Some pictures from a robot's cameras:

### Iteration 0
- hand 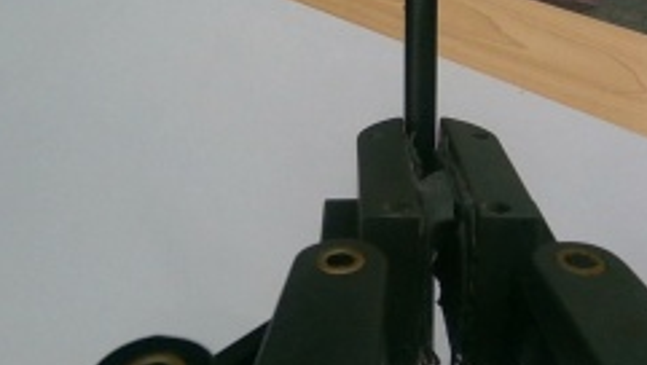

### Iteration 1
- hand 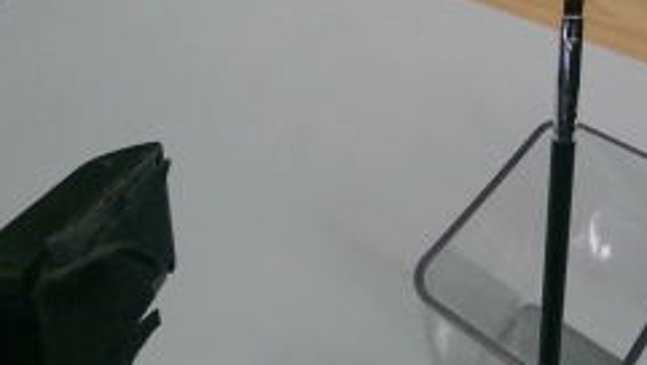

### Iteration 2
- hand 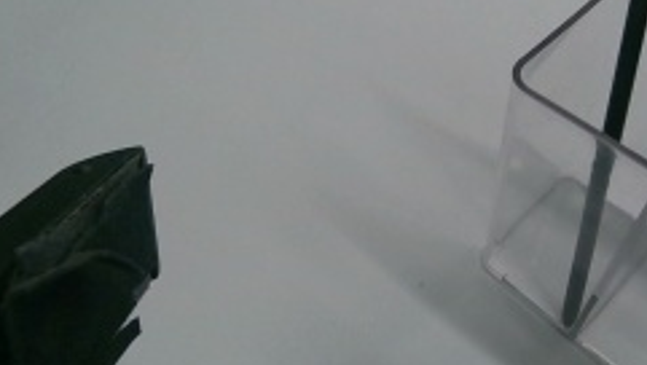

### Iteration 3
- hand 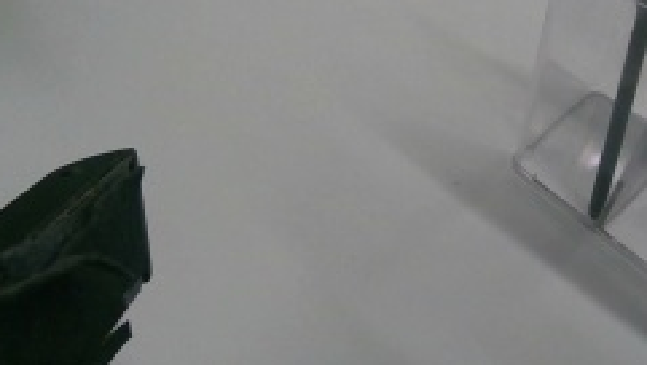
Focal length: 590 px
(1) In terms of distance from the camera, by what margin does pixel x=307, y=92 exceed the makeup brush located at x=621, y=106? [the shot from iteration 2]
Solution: Approximately 4.7 in.
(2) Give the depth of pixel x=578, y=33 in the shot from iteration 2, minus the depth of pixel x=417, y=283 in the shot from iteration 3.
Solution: -2.4 in.
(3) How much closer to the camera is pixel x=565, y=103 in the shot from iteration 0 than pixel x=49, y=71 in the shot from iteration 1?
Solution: 2.7 in.
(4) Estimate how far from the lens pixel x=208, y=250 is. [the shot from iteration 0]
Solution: Approximately 9.8 in.
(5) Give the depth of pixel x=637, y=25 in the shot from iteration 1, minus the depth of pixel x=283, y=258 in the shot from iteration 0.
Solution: 3.5 in.
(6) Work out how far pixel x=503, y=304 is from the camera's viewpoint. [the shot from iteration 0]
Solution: Approximately 3.1 in.
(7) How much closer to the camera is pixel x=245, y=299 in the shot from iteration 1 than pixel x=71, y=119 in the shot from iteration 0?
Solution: 2.5 in.
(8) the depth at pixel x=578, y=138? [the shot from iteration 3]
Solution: Approximately 7.5 in.
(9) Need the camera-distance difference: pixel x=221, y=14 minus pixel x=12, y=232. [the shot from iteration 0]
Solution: Approximately 3.3 in.
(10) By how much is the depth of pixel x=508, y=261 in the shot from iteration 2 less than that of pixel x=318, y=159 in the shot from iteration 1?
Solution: 3.2 in.
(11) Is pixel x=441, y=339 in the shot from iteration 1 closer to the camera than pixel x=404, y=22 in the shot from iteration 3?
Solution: Yes.
